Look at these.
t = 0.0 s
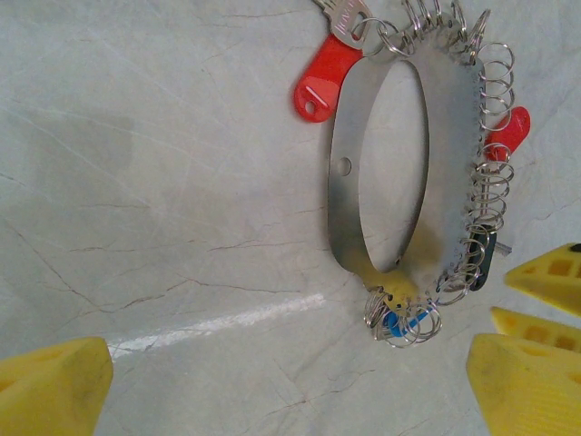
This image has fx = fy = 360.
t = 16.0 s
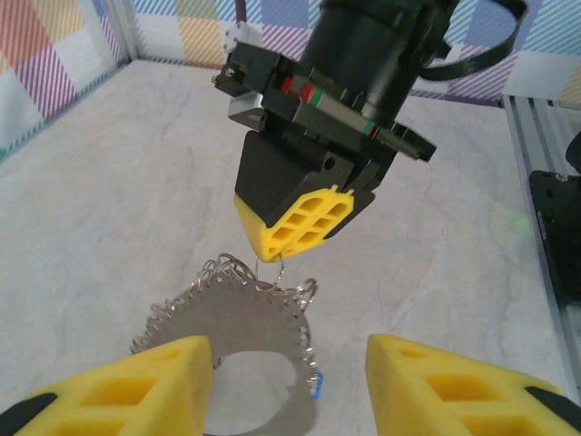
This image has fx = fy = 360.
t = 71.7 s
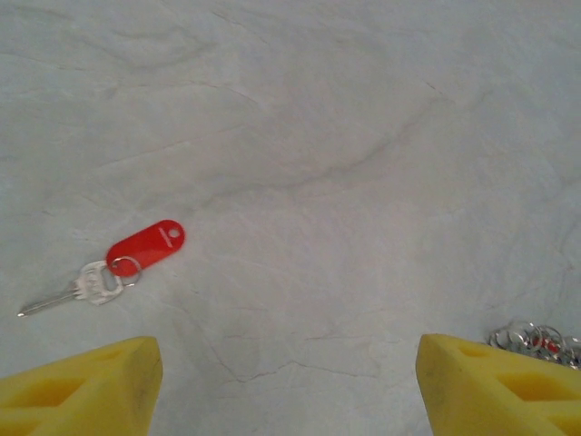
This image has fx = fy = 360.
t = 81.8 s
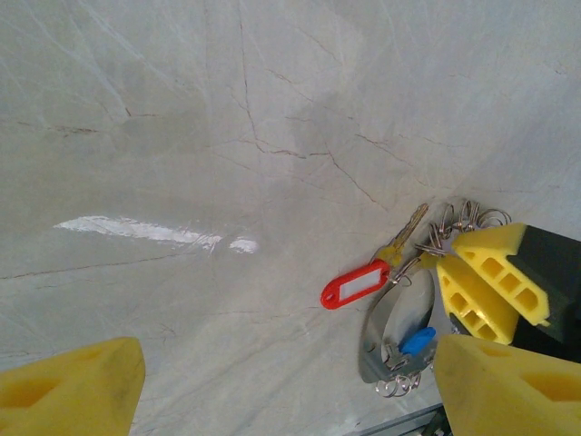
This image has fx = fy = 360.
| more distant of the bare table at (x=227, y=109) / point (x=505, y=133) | point (x=505, y=133) |
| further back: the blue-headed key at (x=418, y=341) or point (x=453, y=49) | the blue-headed key at (x=418, y=341) |
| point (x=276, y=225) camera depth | 159 mm |
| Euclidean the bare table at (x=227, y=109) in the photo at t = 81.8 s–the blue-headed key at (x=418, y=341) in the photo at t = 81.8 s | 252 mm |
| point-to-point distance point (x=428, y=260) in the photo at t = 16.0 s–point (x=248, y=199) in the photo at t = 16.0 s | 269 mm |
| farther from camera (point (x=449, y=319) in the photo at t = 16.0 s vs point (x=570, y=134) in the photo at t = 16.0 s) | point (x=570, y=134) in the photo at t = 16.0 s |
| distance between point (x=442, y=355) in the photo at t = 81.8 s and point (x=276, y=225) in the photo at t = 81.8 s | 88 mm |
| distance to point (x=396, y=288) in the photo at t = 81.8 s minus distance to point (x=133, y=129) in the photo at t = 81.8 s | 132 mm |
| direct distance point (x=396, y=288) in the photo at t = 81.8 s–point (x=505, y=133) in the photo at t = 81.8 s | 120 mm |
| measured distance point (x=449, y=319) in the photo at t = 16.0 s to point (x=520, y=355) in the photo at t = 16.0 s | 64 mm |
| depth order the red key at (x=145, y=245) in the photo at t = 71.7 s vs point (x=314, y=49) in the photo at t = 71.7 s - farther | point (x=314, y=49) in the photo at t = 71.7 s |
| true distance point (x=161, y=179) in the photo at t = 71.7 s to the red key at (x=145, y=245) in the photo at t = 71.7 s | 44 mm |
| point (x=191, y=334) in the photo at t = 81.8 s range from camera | 164 mm |
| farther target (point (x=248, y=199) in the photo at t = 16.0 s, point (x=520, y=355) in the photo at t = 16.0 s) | point (x=520, y=355) in the photo at t = 16.0 s |
